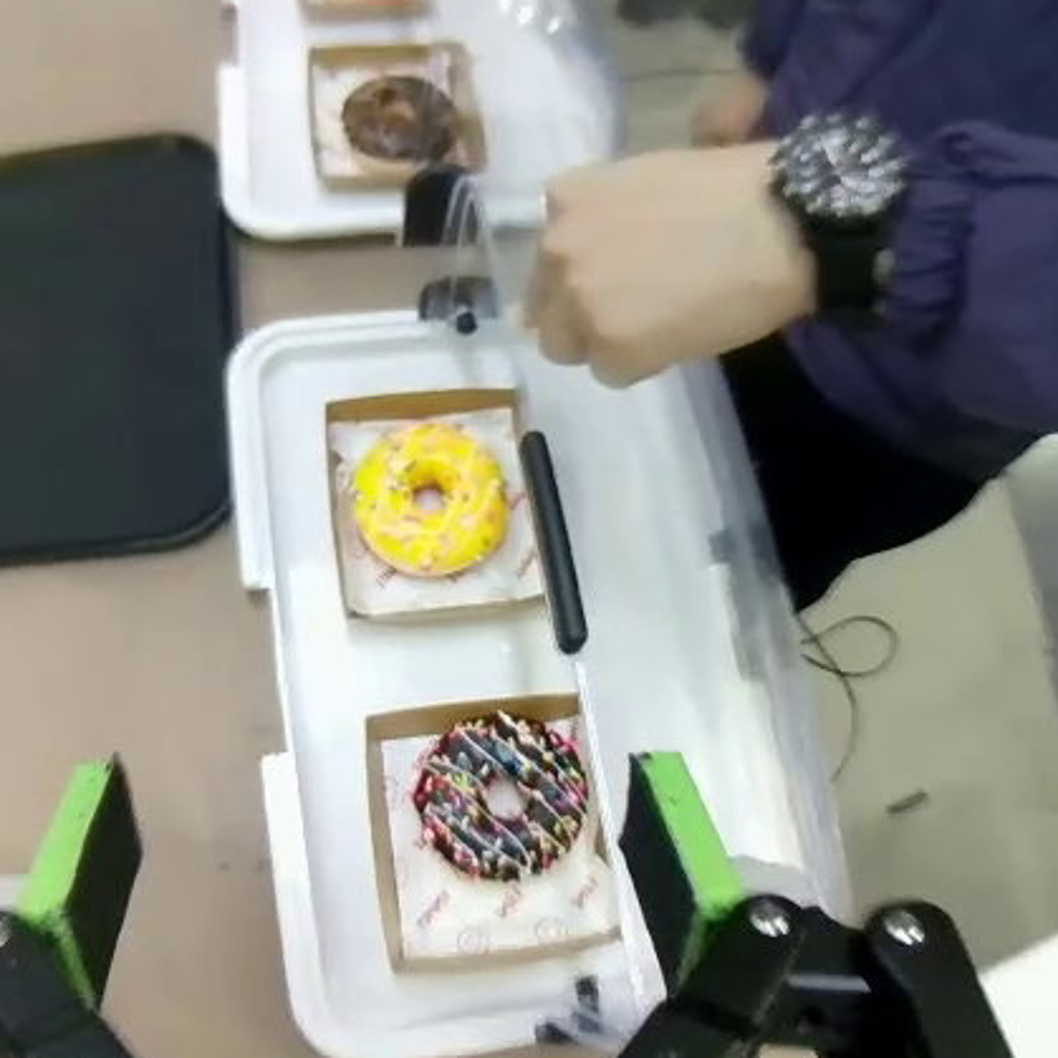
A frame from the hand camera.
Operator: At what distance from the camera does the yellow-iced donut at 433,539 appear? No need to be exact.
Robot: about 52 centimetres
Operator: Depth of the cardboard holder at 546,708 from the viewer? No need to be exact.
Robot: about 50 centimetres
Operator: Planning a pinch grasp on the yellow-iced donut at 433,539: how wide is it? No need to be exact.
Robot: about 9 centimetres
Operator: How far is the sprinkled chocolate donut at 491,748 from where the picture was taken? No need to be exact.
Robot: about 48 centimetres
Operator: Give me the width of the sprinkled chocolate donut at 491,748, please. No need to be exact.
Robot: about 9 centimetres
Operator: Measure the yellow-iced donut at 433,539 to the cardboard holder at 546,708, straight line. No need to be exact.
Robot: about 12 centimetres
